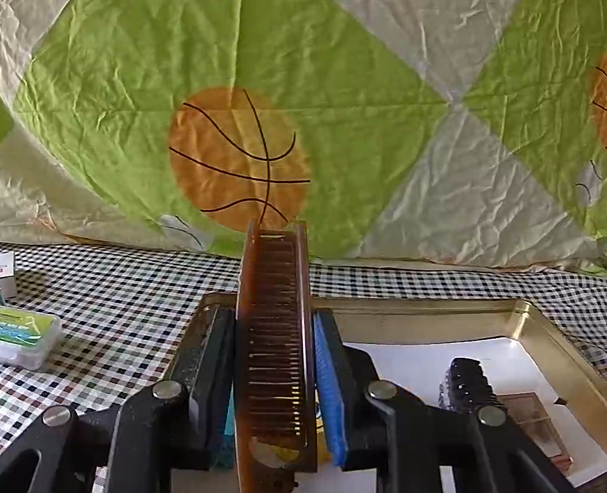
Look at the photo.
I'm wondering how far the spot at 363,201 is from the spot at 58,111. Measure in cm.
About 37cm.
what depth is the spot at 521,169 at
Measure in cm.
About 40cm.
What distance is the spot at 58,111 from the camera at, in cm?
About 34cm.
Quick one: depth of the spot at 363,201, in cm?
About 40cm.
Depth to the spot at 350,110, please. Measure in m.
About 0.37m.
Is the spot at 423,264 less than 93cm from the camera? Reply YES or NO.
YES.
